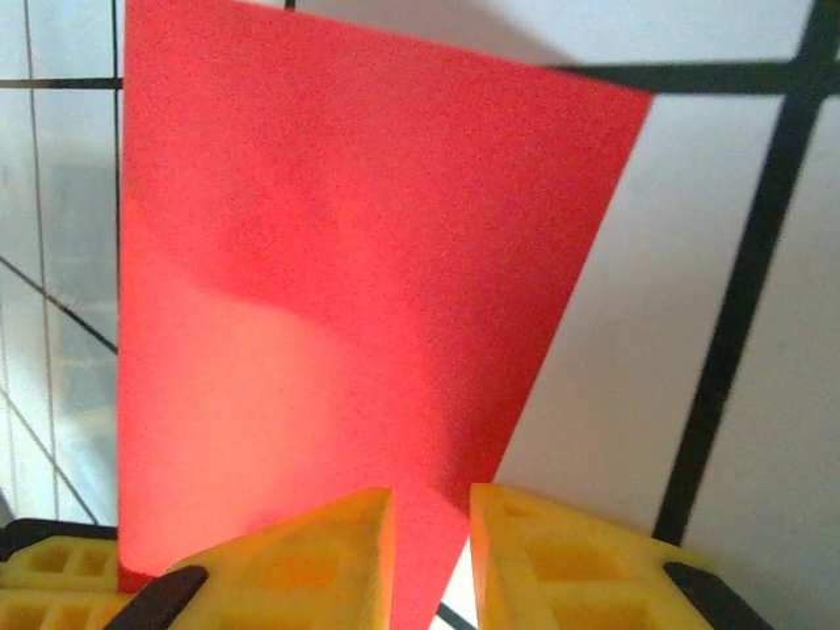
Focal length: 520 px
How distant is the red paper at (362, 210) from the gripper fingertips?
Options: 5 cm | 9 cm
5 cm

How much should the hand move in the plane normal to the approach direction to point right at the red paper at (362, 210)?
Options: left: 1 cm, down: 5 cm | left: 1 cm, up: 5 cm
left: 1 cm, up: 5 cm

